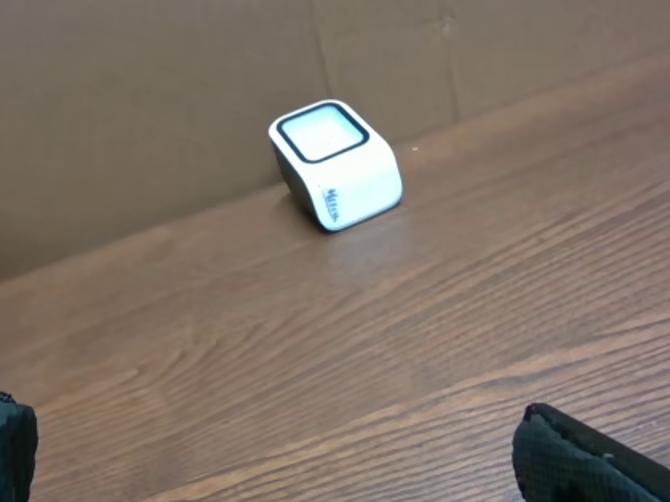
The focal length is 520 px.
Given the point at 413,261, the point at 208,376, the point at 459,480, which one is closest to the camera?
the point at 459,480

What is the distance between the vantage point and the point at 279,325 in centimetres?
39.7

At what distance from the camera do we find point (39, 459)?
1.085ft

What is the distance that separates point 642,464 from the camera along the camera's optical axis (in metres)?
0.08

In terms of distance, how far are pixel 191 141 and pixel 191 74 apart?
0.08m

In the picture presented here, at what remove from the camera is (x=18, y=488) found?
0.09 m

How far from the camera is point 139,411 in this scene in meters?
0.35

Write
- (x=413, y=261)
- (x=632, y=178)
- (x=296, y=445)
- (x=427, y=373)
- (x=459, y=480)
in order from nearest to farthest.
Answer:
(x=459, y=480)
(x=296, y=445)
(x=427, y=373)
(x=413, y=261)
(x=632, y=178)

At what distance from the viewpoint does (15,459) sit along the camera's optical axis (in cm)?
8.8

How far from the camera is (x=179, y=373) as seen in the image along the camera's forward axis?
374 mm

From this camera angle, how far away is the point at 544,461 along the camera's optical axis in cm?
9.2

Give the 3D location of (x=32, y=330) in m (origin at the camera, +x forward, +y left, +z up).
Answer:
(0.471, 0.293, -0.077)

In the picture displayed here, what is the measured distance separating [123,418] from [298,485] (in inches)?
5.67

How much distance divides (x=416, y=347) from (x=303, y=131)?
0.26m

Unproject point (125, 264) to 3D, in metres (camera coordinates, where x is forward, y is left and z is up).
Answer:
(0.542, 0.228, -0.015)

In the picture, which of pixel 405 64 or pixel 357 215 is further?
pixel 405 64

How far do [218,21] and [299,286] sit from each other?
304mm

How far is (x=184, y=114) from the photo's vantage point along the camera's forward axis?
569 millimetres

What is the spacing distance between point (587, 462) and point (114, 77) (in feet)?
1.87

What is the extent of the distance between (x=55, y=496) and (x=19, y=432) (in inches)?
10.61

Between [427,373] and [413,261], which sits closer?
[427,373]

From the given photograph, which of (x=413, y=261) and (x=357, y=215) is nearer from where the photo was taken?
(x=413, y=261)

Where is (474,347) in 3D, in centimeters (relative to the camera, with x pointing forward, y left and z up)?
(33.8, -8.5, -6.0)
